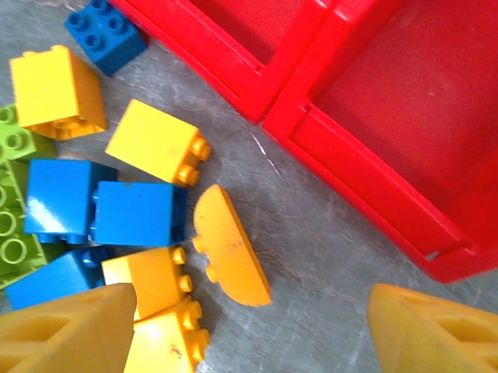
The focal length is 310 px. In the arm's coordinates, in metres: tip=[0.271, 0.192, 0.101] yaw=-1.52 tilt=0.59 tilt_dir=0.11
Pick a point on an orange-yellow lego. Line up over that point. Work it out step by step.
Orange-yellow lego: at (222, 238)
Spot straight below the gripper: (257, 270)
Offset right in the image ≈ -0.017 m
Offset up in the image ≈ 0.016 m
Image right, in the arm's axes = (cos(yaw), sin(yaw)) = (cos(-1.52), sin(-1.52)) = (0.051, -0.999)
Image up, in the arm's axes = (-sin(yaw), cos(yaw)) = (0.999, 0.051)
Move = offset right · image right + offset up · image up = -0.017 · (0.051, -0.999) + 0.016 · (0.999, 0.051) = (0.015, 0.018) m
Goal = tip + move = (0.271, 0.192) + (0.015, 0.018) = (0.286, 0.210) m
Length of the move = √(0.015² + 0.018²) = 0.023 m
Lined up to begin with (within 0.02 m)? 0.023 ≥ 0.02, so no
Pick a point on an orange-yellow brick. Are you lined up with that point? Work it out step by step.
Orange-yellow brick: at (59, 104)
Spot straight below the gripper: (257, 270)
Offset right in the image ≈ -0.104 m
Offset up in the image ≈ 0.084 m
Image right, in the arm's axes = (cos(yaw), sin(yaw)) = (cos(-1.52), sin(-1.52)) = (0.051, -0.999)
Image up, in the arm's axes = (-sin(yaw), cos(yaw)) = (0.999, 0.051)
Move = offset right · image right + offset up · image up = -0.104 · (0.051, -0.999) + 0.084 · (0.999, 0.051) = (0.079, 0.108) m
Goal = tip + move = (0.271, 0.192) + (0.079, 0.108) = (0.350, 0.300) m
Length of the move = √(0.079² + 0.108²) = 0.134 m
Lined up (within 0.02 m)? 0.134 ≥ 0.02, so no
